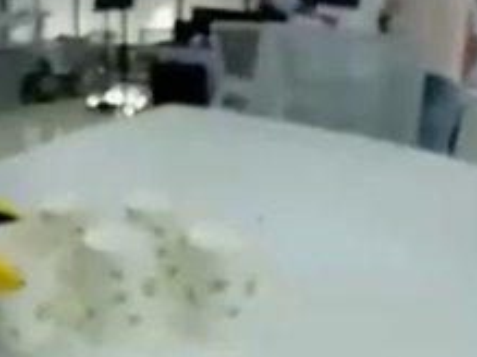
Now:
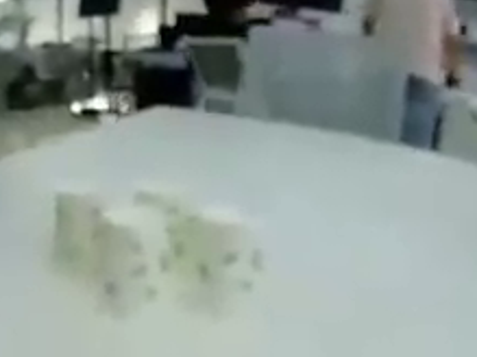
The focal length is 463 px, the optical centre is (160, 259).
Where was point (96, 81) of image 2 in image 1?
[112, 75]
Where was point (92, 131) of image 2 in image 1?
[104, 128]
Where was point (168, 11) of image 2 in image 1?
[185, 6]
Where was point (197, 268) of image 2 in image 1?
[186, 293]
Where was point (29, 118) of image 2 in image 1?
[44, 112]
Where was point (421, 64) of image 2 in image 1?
[441, 63]
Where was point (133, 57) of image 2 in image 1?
[149, 51]
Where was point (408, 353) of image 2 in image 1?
out of view
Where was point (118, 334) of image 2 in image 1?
out of view
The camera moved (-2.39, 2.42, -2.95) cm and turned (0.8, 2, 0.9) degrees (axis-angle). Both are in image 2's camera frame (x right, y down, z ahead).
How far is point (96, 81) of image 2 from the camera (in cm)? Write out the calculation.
Same point in image 1: (112, 75)
Lens distortion: too large to triangulate
Depth by eye ≈ 520.8 cm
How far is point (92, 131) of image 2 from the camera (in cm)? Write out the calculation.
Same point in image 1: (104, 128)
Lens distortion: small
Without the rotation = (104, 128) rotated by (-0.8, -2, -0.9) degrees = (86, 135)
Shift in x = 86 − 92 = -6 px, too small to triangulate
Depth by eye ≈ 101.9 cm
